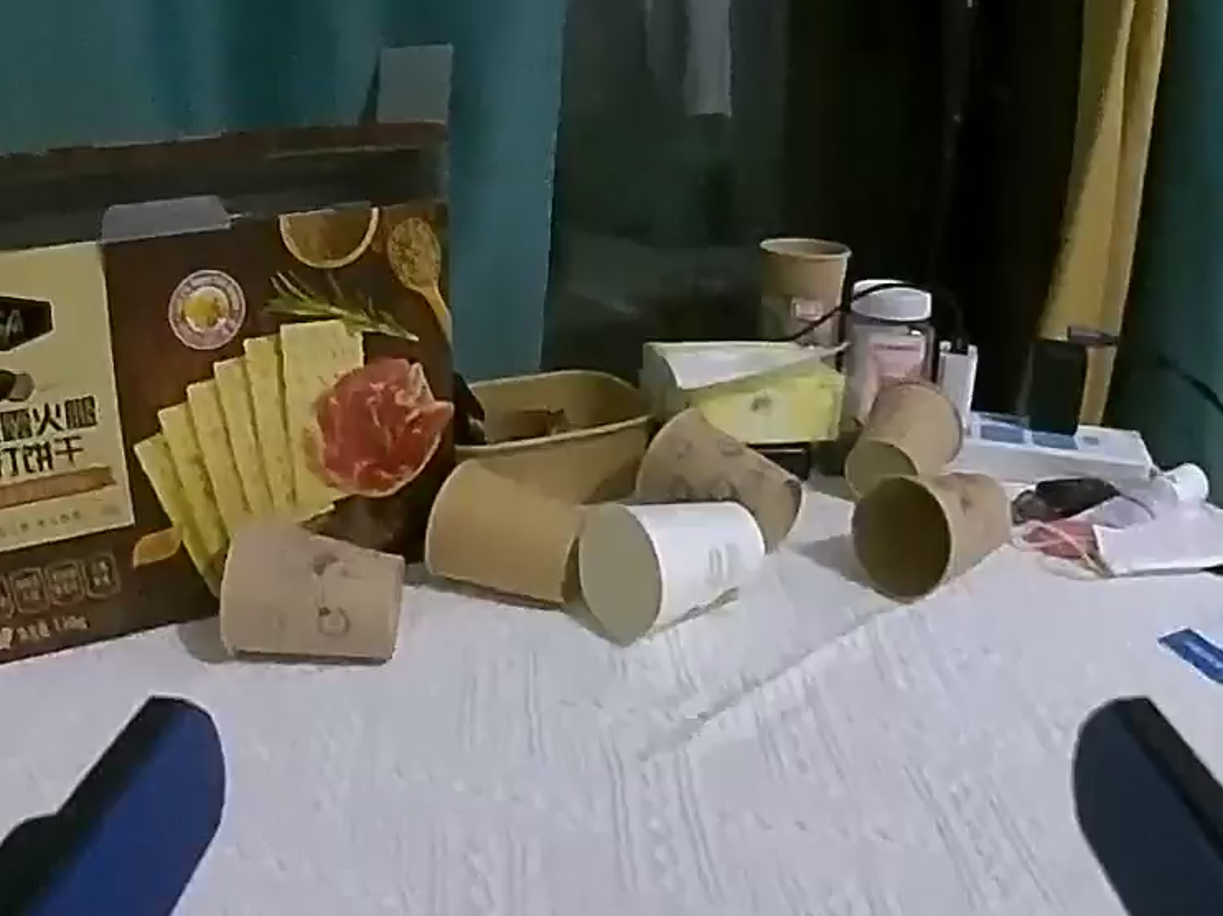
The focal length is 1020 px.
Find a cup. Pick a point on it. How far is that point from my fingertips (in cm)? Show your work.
Where the fingertips would meet: pixel (644, 677), depth ≈ 13.1 cm
Cup: pixel (660, 564), depth ≈ 50.0 cm
Forward = object depth − fingertip depth = 50.0 − 13.1 = 36.9 cm
Right of the fingertips ≈ 0.7 cm
Down from the fingertips ≈ 4.0 cm
Distance = √(forward² + right² + down²) = √(36.9² + 0.7² + 4.0²) = 37.1 cm
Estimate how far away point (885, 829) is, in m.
0.393
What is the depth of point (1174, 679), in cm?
48.6
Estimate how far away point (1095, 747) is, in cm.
9.9
